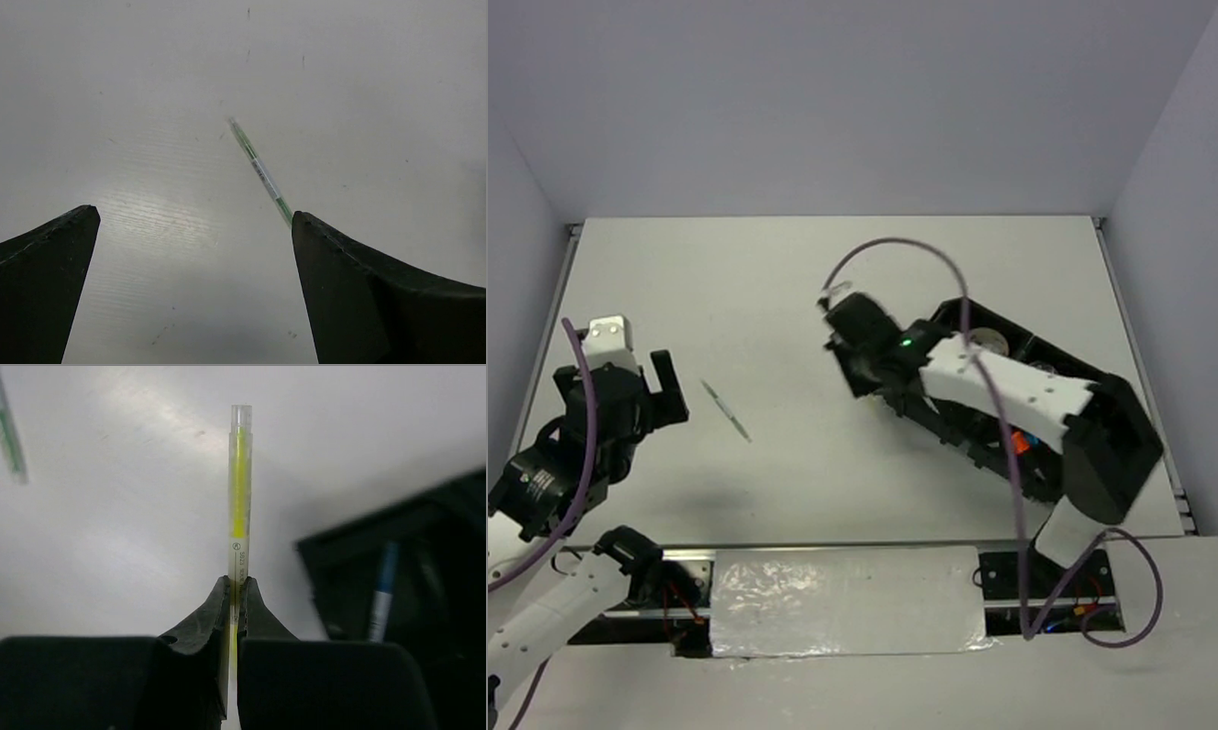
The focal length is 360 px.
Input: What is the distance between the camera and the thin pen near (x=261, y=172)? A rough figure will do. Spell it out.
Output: Three hundred seventy-four millimetres
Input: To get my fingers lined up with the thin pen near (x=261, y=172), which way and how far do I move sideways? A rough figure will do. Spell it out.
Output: Right sixty-one millimetres
